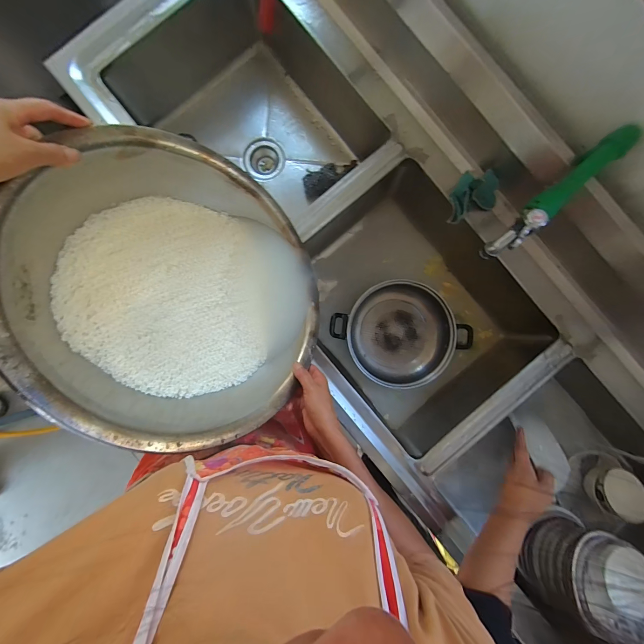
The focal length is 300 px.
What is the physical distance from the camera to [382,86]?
2.035 ft

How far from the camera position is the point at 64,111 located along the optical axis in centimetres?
31.2

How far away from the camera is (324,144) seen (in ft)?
2.599

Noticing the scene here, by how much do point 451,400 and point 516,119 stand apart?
1.847 ft

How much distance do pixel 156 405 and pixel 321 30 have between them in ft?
2.559

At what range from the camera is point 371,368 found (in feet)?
2.590

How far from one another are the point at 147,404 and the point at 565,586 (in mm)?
876

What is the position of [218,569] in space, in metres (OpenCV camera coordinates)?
(-0.067, 0.160, 0.194)

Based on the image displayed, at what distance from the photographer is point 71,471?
146.7 centimetres

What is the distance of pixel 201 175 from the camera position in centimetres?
46.5

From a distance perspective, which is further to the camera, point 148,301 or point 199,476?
point 148,301

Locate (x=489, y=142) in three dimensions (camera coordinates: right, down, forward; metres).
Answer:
(0.317, -0.341, 0.569)

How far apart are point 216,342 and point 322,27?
66.9 centimetres

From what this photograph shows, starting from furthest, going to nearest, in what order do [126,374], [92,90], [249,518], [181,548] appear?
[92,90]
[126,374]
[249,518]
[181,548]

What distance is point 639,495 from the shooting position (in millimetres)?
682

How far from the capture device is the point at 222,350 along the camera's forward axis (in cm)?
50.9

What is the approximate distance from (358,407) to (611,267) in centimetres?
53.4

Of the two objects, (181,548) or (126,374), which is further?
(126,374)

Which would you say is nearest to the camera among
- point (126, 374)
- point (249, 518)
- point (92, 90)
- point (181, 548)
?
point (181, 548)

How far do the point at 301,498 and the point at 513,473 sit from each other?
0.514 metres

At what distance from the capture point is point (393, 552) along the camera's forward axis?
0.251 metres

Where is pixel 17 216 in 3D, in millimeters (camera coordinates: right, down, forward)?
(-305, -106, 300)

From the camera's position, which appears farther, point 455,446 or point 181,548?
point 455,446
